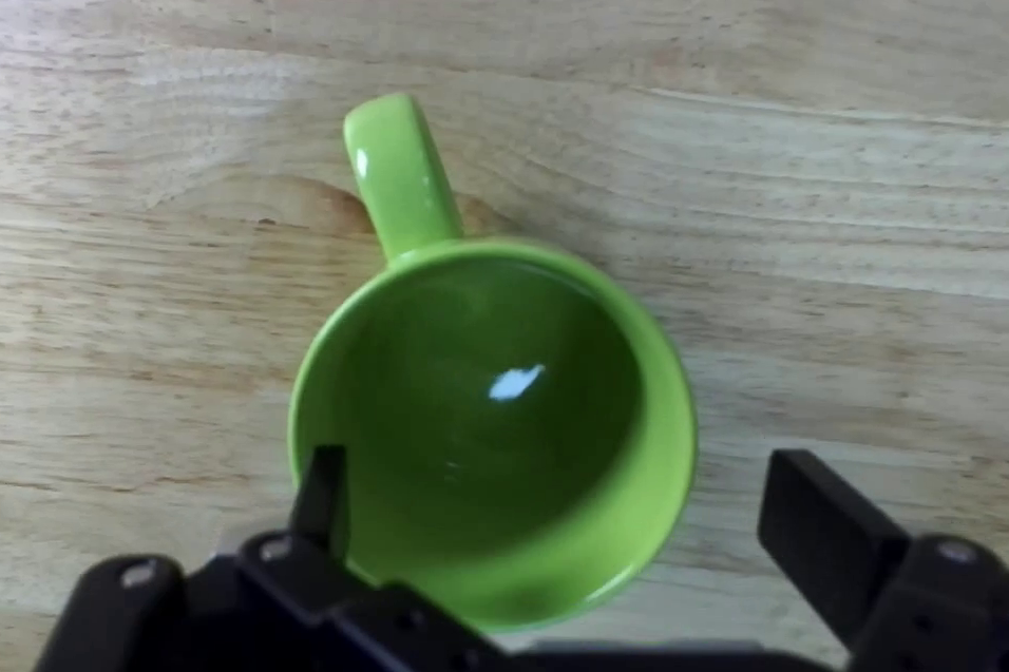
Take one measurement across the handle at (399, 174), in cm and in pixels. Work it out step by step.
Actual size: about 2.0 cm
Endpoints: (359, 189), (440, 160)
Apparent size = sqrt((440 - 359)^2 + (189 - 160)^2) = 86 px
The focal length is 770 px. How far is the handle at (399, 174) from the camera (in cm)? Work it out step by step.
Depth = focal length * actual size / apparent size = 770 * 2.0 / 86 = 17.9 cm
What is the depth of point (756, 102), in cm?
22.8
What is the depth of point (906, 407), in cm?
24.7
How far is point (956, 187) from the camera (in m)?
0.229
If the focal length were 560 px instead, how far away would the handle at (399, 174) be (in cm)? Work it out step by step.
Depth = focal length * actual size / apparent size = 560 * 2.0 / 86 = 13.0 cm
